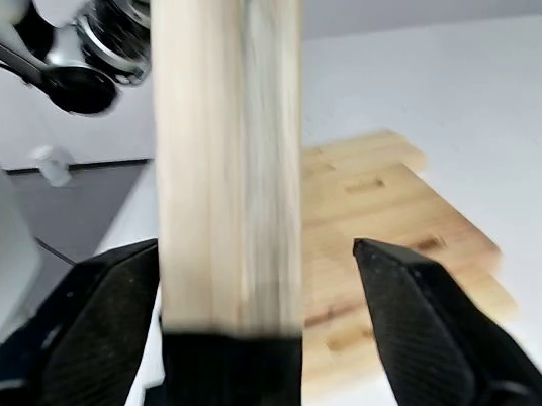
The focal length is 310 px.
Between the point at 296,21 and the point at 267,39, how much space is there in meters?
0.010

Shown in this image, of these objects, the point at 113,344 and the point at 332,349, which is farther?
the point at 332,349

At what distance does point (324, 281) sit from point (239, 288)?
0.430 ft

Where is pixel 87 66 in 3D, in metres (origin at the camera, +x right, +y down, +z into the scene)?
(-0.181, -0.135, 0.317)

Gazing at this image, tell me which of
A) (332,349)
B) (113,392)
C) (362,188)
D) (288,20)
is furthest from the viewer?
(362,188)

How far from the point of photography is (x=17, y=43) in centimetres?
29.6

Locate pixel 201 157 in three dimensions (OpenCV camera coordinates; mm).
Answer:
(-19, -12, 84)

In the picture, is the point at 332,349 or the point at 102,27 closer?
the point at 332,349

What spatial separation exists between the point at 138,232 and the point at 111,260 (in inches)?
9.87

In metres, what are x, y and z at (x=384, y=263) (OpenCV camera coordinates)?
(0.031, 0.017, 0.083)

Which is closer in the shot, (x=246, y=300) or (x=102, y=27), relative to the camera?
(x=246, y=300)

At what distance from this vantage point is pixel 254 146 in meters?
0.085

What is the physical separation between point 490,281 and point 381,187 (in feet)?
0.360

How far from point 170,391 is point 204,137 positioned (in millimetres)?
70

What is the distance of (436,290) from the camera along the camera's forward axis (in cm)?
6.2

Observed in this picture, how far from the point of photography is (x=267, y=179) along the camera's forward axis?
0.085m

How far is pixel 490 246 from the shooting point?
0.679 ft

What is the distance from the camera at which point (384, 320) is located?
0.267ft

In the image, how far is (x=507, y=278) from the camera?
0.217 m

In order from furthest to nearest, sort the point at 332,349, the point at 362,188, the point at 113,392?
the point at 362,188, the point at 332,349, the point at 113,392

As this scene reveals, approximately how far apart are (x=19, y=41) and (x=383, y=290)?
1.254ft

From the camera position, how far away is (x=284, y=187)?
8.6 centimetres

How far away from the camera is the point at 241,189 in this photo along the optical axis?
0.084m
